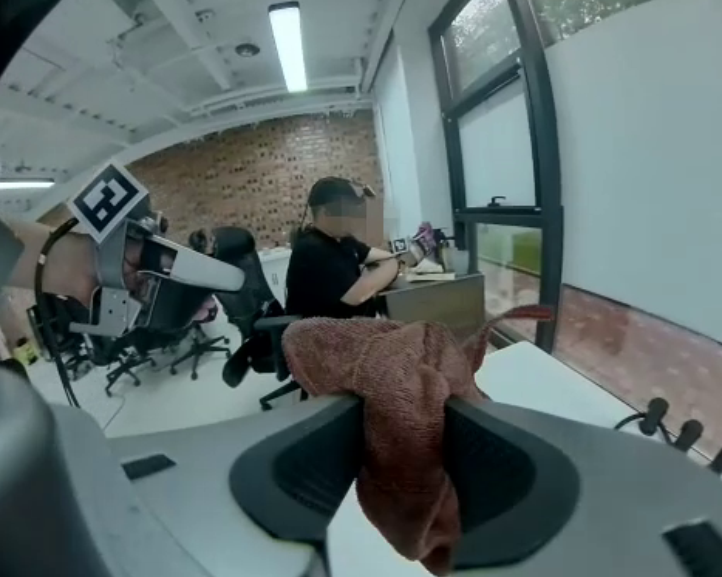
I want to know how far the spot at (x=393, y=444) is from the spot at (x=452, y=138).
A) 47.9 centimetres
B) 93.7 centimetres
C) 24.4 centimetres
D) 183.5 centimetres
D
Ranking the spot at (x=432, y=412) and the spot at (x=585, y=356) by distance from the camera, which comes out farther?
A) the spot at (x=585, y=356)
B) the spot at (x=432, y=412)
A
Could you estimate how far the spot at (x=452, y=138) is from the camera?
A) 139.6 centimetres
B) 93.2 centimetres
A
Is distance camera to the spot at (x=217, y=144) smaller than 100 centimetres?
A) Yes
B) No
B
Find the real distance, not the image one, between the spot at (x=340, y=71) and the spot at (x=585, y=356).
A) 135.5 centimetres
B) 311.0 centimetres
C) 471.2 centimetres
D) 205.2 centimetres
B
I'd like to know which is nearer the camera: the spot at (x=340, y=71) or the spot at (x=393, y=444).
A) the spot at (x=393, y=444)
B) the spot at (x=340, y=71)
A
